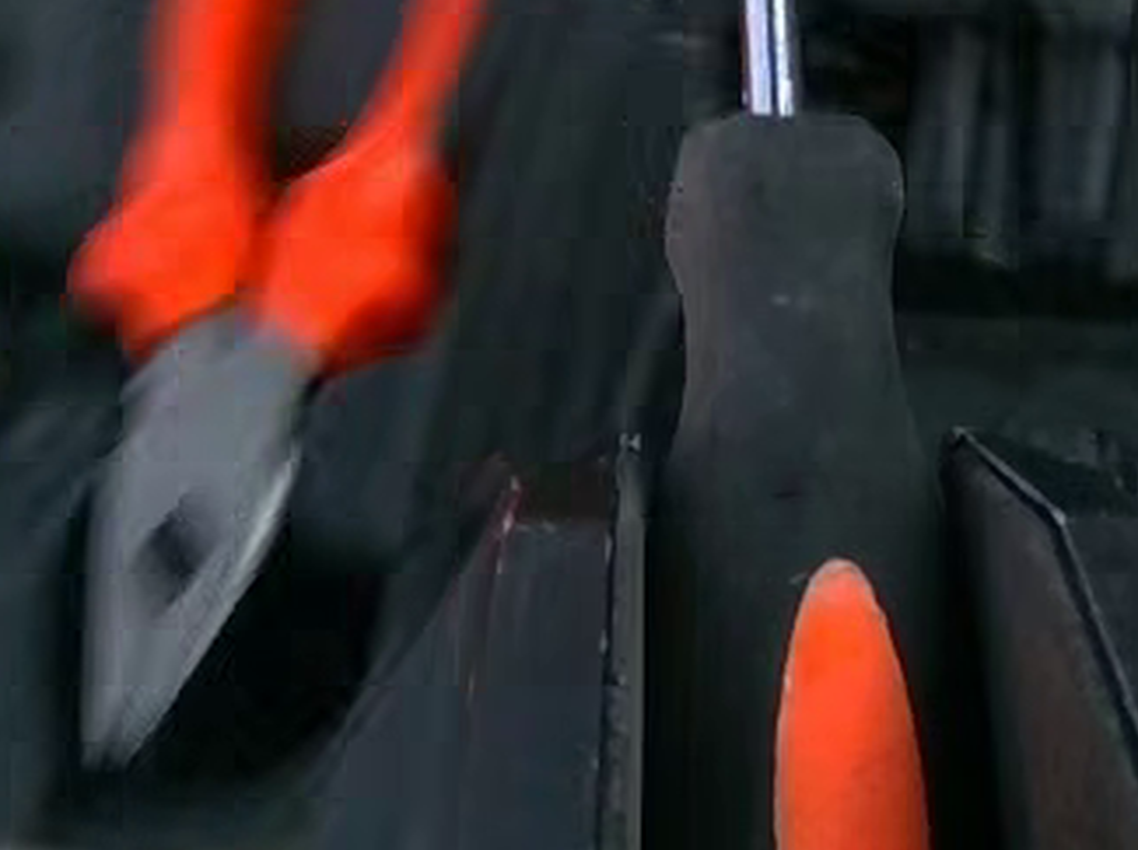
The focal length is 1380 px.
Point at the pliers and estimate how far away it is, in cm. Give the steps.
Location: (243, 292)
Edges: (111, 216), (433, 315)
Size in the image = √((433 − 111)² + (315 − 216)²) = 337 px
Real size ≈ 3.9 cm
Depth = focal length × real size / size in the image = 1380 × 3.9 / 337 = 16.0 cm
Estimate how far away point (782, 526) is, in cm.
8.3
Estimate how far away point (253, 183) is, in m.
0.161
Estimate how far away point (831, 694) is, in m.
0.076
